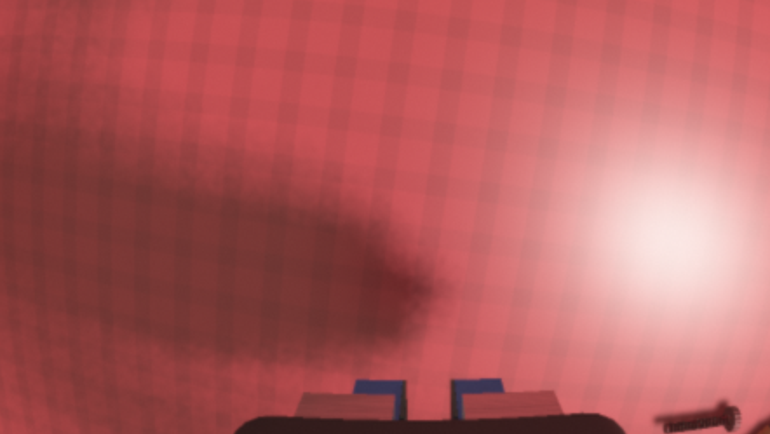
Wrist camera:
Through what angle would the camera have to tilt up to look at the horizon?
78°
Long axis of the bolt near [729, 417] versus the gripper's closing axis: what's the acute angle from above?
1°
